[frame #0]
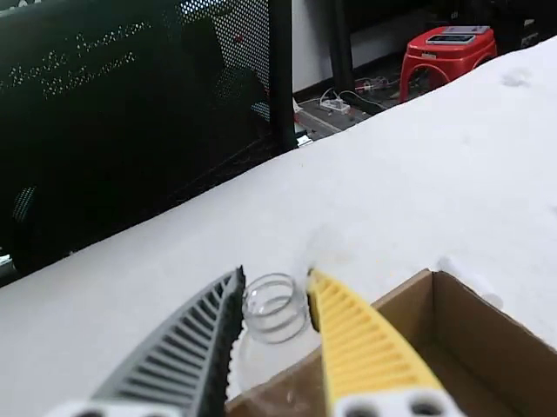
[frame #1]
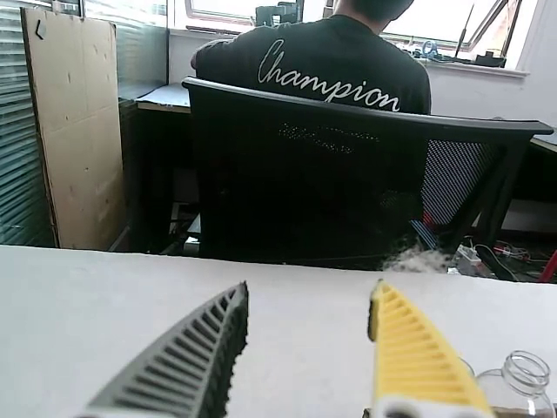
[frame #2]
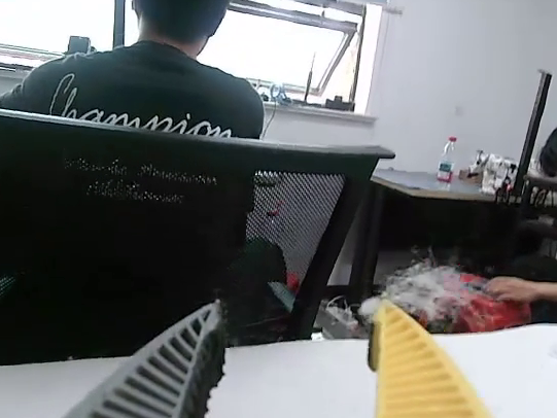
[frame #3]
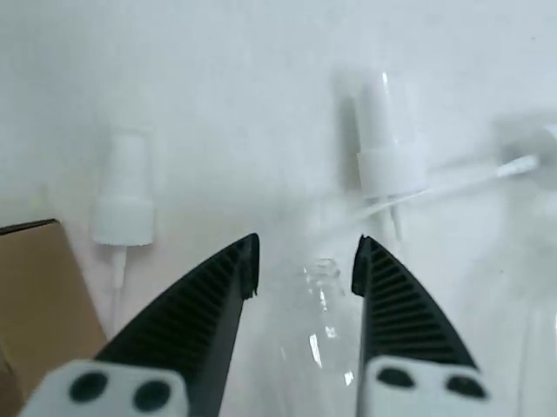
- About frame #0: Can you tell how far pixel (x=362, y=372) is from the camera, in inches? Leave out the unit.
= 3.4
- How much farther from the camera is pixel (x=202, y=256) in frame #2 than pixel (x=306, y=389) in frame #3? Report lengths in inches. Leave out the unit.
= 13.7
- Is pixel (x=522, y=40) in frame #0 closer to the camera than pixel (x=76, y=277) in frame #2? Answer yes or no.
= No.
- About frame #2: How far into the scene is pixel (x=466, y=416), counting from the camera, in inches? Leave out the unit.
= 3.3
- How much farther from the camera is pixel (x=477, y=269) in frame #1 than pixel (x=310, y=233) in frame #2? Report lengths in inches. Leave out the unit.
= 53.4
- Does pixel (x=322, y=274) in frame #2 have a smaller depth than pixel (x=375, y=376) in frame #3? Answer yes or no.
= No.
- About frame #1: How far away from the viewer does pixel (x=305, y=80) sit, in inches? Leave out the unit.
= 28.6
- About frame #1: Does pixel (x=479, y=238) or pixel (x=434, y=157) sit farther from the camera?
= pixel (x=479, y=238)
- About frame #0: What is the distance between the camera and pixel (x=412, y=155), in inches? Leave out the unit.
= 14.4
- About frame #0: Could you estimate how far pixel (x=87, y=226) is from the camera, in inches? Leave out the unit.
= 20.3
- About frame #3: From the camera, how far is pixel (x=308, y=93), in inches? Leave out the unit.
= 6.7
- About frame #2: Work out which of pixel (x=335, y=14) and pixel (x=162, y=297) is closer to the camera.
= pixel (x=162, y=297)
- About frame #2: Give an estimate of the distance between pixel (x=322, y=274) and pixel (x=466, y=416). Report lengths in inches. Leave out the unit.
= 21.2
